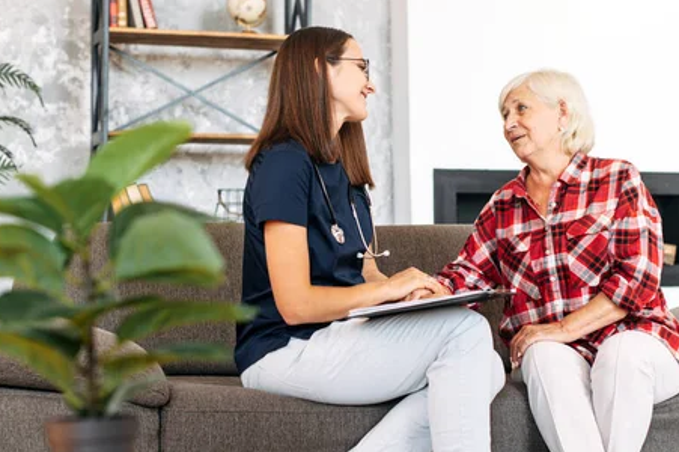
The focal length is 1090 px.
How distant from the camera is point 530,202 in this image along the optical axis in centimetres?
261

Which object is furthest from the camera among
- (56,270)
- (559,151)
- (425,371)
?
(559,151)

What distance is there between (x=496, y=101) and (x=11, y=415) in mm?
3114

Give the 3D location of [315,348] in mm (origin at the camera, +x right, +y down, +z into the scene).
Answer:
(-48, 242, 2156)

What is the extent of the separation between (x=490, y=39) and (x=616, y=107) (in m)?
0.67

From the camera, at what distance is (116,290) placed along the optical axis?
261 cm

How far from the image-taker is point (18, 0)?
14.9 ft

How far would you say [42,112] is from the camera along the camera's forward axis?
4556mm

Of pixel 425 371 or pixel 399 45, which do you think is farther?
pixel 399 45

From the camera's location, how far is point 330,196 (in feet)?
7.58

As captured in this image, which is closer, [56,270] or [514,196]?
[56,270]

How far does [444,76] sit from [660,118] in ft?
3.47

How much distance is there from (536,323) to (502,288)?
0.58 feet

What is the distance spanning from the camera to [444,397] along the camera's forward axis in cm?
204

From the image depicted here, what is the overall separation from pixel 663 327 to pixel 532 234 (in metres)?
0.37

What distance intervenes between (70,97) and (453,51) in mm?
1670

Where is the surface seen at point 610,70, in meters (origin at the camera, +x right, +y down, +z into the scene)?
(1.24, -0.71, 4.97)

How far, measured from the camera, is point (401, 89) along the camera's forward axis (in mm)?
4823

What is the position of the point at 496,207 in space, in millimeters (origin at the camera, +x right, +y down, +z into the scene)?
(385, -46, 2676)

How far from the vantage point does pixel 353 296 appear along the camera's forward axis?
2.14m

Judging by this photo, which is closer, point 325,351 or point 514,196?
point 325,351

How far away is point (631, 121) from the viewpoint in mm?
4969

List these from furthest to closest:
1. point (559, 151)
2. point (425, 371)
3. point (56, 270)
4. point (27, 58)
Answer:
point (27, 58)
point (559, 151)
point (425, 371)
point (56, 270)
